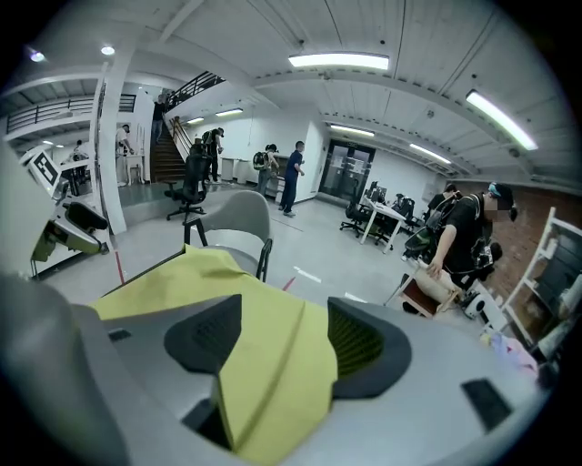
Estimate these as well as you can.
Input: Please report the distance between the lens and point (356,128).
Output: 309 cm
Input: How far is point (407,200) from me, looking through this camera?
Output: 218 cm
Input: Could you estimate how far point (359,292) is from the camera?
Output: 128 cm
